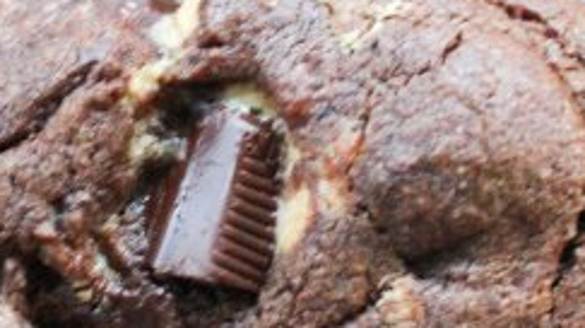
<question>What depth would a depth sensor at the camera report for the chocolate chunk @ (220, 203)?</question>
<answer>22.2cm</answer>
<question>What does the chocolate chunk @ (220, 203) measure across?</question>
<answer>1.1cm</answer>
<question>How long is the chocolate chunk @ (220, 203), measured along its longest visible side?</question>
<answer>1.6cm</answer>
